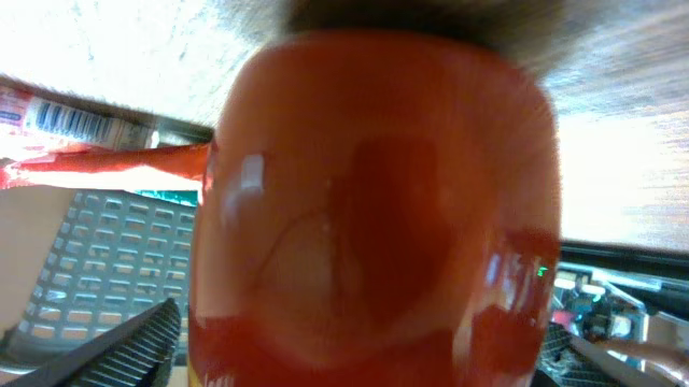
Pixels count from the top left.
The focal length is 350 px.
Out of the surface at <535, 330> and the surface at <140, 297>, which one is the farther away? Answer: the surface at <140, 297>
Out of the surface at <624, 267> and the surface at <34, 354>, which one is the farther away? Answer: the surface at <34, 354>
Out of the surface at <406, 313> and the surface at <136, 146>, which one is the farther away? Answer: the surface at <136, 146>
